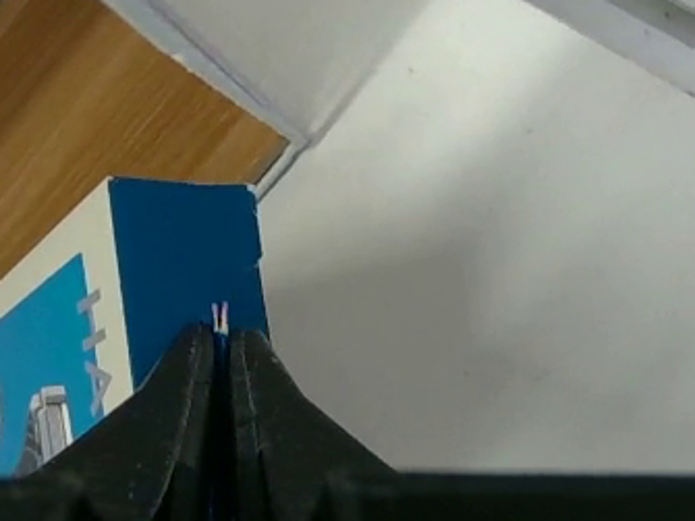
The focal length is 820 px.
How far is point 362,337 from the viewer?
0.875ft

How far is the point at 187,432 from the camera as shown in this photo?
9.4cm

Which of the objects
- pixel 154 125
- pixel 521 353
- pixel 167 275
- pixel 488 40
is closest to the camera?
pixel 167 275

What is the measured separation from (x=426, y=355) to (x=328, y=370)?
0.108 ft

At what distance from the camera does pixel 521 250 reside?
0.830ft

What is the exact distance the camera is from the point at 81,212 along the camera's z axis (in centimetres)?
15.2

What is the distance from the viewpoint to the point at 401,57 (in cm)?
28.9

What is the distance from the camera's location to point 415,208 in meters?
0.271

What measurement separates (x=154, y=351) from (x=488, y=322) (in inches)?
5.27

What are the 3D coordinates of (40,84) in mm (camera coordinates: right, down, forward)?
(-138, -80, 351)

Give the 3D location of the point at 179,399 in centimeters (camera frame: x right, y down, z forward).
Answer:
(-2.2, 1.8, 10.4)

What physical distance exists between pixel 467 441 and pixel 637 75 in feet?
0.387

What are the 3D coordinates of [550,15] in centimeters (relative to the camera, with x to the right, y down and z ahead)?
(6.4, -7.9, 27.2)

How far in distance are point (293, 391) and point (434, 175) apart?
0.171 metres

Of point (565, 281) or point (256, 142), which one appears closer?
point (565, 281)

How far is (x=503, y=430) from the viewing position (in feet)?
0.791

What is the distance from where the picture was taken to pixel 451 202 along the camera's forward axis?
0.874ft

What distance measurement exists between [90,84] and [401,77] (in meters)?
0.138

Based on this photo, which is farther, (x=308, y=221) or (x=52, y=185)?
(x=52, y=185)

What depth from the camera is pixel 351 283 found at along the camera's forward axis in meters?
0.273

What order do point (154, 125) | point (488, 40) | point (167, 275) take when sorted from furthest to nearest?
point (154, 125), point (488, 40), point (167, 275)

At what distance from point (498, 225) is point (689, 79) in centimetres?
6.7
